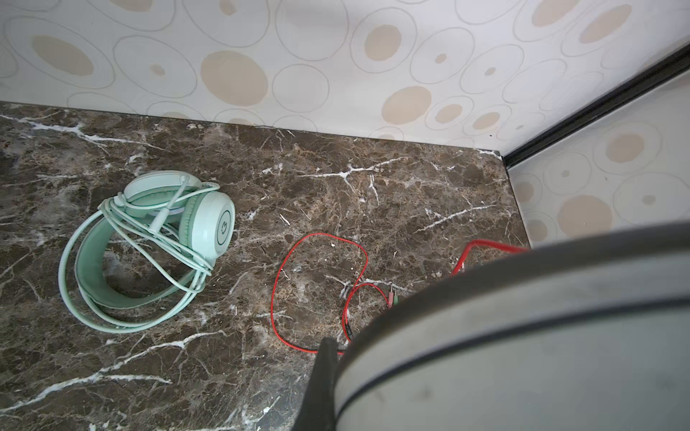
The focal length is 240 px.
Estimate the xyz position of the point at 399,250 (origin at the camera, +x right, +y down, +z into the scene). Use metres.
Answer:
(0.122, 0.069, 0.516)

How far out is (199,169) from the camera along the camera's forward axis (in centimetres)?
44.1

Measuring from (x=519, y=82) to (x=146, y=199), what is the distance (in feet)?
2.203

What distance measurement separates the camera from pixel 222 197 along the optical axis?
0.358 metres

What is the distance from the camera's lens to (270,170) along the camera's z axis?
482 millimetres

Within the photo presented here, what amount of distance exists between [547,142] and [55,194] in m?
1.034

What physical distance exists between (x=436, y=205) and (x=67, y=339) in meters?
0.675

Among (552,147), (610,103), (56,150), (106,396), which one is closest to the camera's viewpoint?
(106,396)

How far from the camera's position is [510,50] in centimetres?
40.9

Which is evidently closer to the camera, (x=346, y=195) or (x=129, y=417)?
(x=129, y=417)

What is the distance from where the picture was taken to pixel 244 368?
0.375 metres

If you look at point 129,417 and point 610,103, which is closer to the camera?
point 129,417

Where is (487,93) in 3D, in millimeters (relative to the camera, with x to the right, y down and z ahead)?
(301, -236, 498)

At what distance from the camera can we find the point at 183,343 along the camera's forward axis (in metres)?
0.361

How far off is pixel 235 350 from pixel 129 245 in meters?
0.227

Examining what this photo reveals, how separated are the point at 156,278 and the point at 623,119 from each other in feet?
3.134

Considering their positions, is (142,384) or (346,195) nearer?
(142,384)

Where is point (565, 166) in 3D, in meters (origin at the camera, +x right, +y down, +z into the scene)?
(0.578, -0.120, 0.623)

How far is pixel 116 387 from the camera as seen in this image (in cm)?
32.7

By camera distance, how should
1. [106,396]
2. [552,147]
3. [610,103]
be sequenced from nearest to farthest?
[106,396], [610,103], [552,147]

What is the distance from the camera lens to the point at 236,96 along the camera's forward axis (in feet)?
1.439

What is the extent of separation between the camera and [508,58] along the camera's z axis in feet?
1.389

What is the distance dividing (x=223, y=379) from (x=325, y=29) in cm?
50.7
